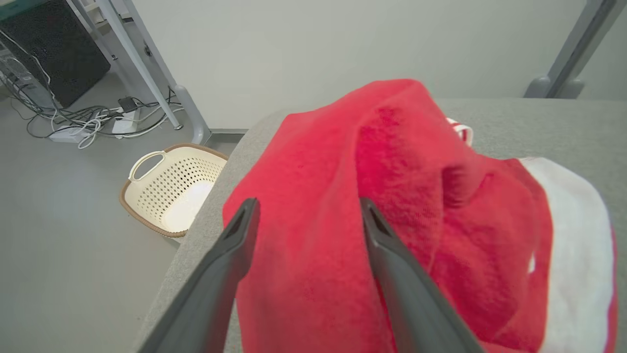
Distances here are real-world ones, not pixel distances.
Pixel 111,225 and pixel 179,42 are 571 mm apart.
The Euclidean distance from pixel 73,295 to pixel 514,140 measures 955 mm.
Between pixel 514,140 and pixel 79,332, the greater distance from the camera belongs to pixel 79,332.
The distance between the lens and pixel 53,253 is 673 mm.
Taking depth into account, pixel 501,113 and pixel 53,253 are 1121 mm apart.
